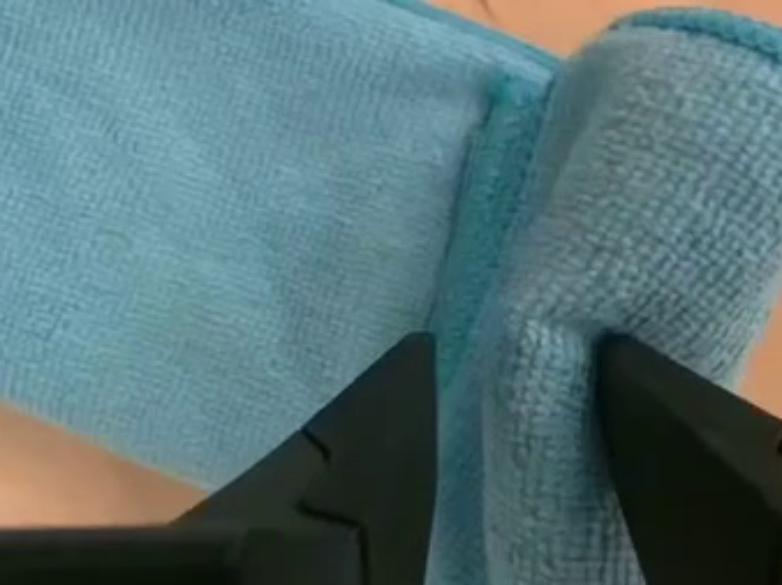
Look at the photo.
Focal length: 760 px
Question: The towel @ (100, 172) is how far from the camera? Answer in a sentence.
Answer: From the viewpoint of this photo, the towel @ (100, 172) is 0.149 m away.

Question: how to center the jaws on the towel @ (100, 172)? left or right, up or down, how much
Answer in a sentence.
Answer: Centering the claw on the towel @ (100, 172) means moving it 0.083 m left and 0.015 m up.

